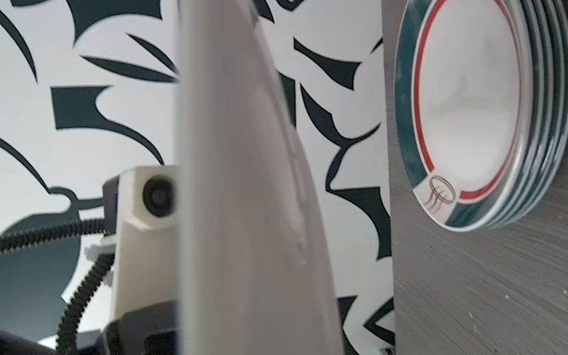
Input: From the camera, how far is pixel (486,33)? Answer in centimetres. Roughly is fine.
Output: 28 cm
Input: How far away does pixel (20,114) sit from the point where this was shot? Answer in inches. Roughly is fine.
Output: 24 in
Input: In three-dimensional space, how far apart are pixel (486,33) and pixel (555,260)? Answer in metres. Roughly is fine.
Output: 0.15 m
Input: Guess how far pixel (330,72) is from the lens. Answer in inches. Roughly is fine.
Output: 25 in
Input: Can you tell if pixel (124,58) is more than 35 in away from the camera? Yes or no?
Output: No
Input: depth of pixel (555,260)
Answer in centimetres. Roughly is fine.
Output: 28 cm
